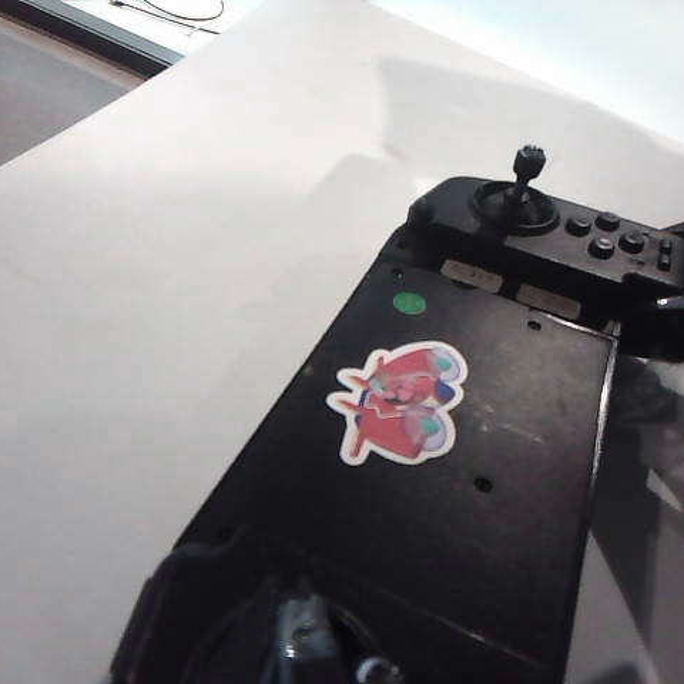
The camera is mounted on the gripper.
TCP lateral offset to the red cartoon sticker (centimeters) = right 2.2
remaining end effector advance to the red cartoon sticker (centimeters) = 7.5
